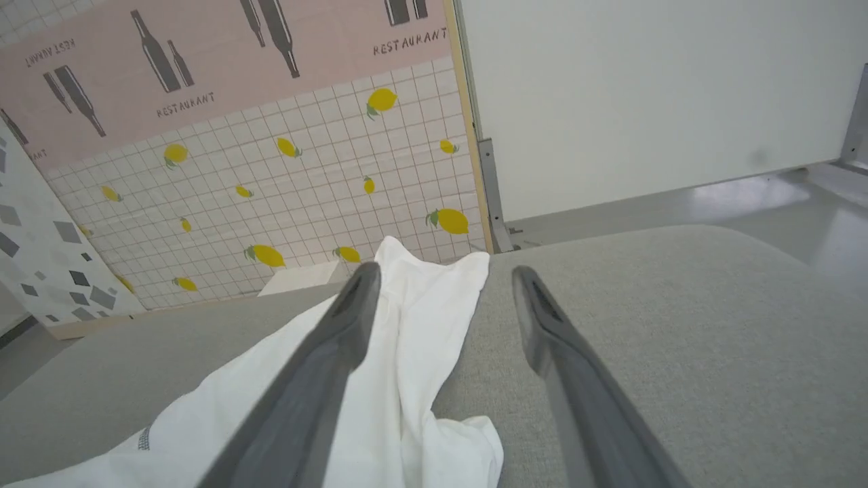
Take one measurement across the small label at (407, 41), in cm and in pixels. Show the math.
True size ~ 17.1 cm
Opposite edges: (373, 51), (446, 32)
Apparent size = sqrt((446 - 373)**2 + (51 - 32)**2) = 75 px
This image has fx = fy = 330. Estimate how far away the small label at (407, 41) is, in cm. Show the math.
Depth = focal length * true size / apparent size = 330 * 17.1 / 75 = 75.2 cm
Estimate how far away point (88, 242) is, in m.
1.05
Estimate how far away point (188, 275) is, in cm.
110.0
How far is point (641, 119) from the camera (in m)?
0.97
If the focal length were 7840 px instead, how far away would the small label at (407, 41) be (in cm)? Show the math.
Depth = focal length * true size / apparent size = 7840 * 17.1 / 75 = 1787.5 cm
